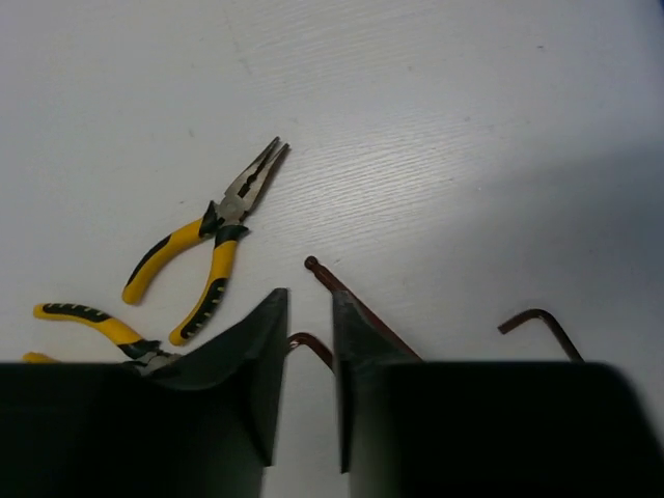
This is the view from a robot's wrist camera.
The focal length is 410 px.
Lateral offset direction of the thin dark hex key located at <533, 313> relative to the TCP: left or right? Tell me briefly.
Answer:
From what I can see, right.
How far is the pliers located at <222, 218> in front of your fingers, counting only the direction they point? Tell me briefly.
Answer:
11.7 centimeters from the fingertips.
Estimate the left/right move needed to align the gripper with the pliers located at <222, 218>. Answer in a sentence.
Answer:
I'd say 6.7 centimeters to the left.
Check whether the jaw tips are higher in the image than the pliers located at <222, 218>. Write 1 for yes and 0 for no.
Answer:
0.
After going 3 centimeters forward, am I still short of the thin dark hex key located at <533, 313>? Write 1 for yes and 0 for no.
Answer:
1
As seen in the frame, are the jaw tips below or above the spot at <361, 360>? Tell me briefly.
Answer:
In the frame, the jaw tips are above the spot at <361, 360>.
